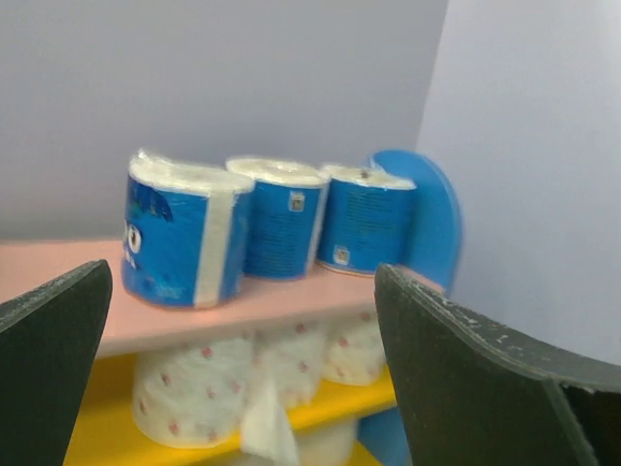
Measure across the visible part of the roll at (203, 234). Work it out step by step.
Actual span ≈ 10.1 cm
Edge pixels: (126, 225), (247, 240)
Span in pixels = √((247 - 126)² + (240 - 225)²) = 122 px
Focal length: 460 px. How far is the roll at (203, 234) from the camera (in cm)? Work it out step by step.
Distance = focal length × actual span / span in pixels = 460 × 10.1 / 122 = 38.1 cm
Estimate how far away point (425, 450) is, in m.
0.10
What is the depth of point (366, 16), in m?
0.67
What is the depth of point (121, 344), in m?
0.33
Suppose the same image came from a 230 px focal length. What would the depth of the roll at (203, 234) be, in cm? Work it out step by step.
Distance = focal length × actual span / span in pixels = 230 × 10.1 / 122 = 19.0 cm
